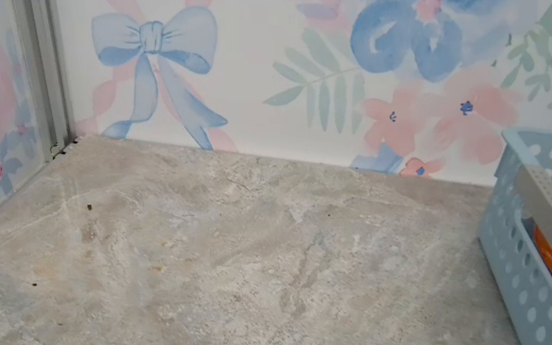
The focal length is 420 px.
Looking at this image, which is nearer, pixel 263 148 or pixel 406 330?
pixel 406 330

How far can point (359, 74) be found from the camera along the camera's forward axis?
468mm

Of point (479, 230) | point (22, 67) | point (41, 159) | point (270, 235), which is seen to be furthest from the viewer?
point (41, 159)

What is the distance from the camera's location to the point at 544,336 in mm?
252

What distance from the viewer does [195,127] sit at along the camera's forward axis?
1.646ft

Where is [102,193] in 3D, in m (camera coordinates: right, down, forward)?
(-0.167, 0.019, 0.380)

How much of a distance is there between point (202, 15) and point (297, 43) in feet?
0.334

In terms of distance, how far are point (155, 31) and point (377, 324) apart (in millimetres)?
358

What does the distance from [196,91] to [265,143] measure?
9.7 centimetres

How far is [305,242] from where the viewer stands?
1.146 feet

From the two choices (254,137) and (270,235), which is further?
(254,137)

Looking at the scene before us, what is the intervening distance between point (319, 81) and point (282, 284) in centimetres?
24.0

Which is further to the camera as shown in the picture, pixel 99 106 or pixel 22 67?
pixel 99 106

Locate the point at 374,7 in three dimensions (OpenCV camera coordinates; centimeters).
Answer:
(8.6, -14.1, 44.4)

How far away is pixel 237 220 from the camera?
1.199 ft

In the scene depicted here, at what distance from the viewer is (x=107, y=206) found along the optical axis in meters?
0.362

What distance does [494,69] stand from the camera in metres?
0.460

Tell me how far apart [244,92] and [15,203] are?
26.3cm

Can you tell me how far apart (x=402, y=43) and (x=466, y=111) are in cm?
9.5

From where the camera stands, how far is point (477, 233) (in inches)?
15.17

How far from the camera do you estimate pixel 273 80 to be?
0.475 m

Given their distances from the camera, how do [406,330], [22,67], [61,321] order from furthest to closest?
[22,67], [406,330], [61,321]

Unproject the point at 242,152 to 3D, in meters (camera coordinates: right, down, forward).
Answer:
(-0.043, -0.021, 0.510)
